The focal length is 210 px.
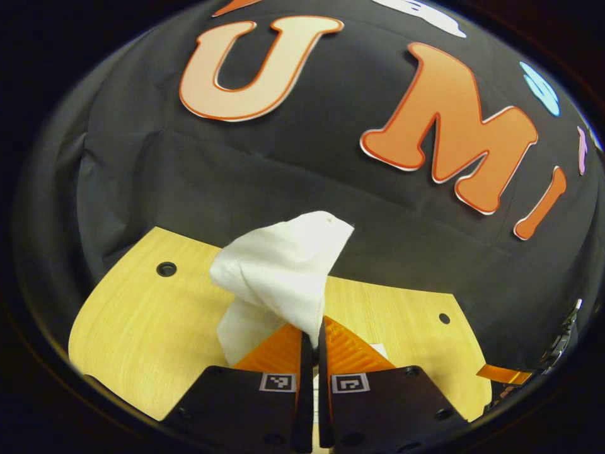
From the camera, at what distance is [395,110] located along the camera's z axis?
0.837ft

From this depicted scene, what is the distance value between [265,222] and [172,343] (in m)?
0.389

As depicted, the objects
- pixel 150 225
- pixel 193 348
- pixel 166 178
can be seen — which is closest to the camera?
pixel 193 348

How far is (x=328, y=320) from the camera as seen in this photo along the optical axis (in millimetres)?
122

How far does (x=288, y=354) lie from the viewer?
8.4 centimetres

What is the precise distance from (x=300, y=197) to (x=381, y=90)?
0.918ft

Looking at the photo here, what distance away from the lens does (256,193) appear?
41.4 cm

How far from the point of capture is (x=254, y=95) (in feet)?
0.915

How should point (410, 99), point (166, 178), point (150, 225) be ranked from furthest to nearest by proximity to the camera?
point (150, 225)
point (166, 178)
point (410, 99)

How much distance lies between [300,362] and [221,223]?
471 millimetres

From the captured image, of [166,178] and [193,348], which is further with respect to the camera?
[166,178]

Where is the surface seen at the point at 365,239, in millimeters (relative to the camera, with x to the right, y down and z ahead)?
(146, 32, 448)

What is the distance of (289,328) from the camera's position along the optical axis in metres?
0.113

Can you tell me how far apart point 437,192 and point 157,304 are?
0.696 metres

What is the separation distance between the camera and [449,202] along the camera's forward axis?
0.342m

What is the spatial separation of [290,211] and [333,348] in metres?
0.359

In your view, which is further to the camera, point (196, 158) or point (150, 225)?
point (150, 225)

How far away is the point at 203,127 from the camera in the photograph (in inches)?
13.01

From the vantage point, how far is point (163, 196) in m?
0.457

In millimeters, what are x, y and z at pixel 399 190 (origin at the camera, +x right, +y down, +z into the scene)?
(186, -81, 352)

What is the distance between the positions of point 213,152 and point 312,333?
40.8cm

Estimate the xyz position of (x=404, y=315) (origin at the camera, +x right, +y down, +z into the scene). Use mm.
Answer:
(274, 274, 449)

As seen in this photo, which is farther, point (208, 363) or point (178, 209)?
point (178, 209)
